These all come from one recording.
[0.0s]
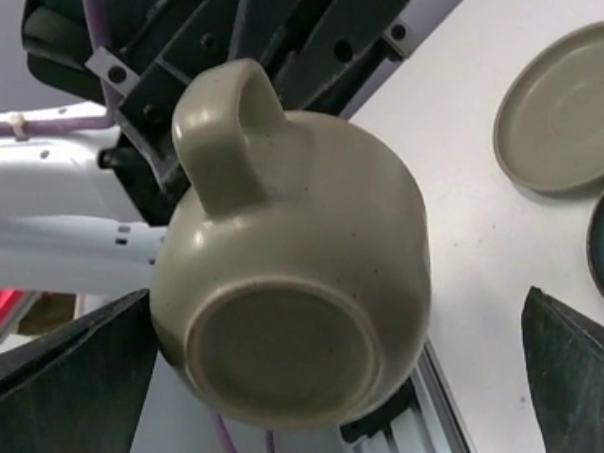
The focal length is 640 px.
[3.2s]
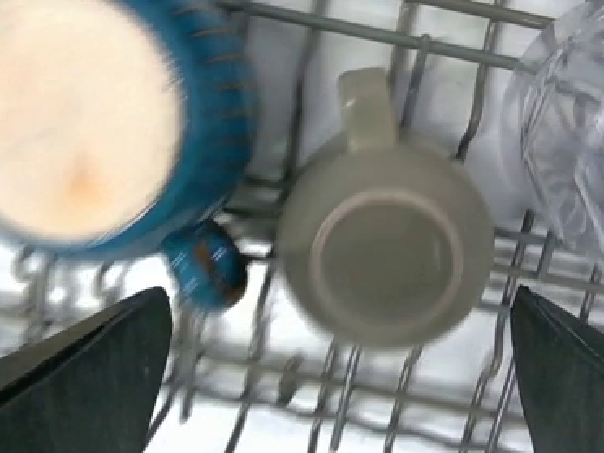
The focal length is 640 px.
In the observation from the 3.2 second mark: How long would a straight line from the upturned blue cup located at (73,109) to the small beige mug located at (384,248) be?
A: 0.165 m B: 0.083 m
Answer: B
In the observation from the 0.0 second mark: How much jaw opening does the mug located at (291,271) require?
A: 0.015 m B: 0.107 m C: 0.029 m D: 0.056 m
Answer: D
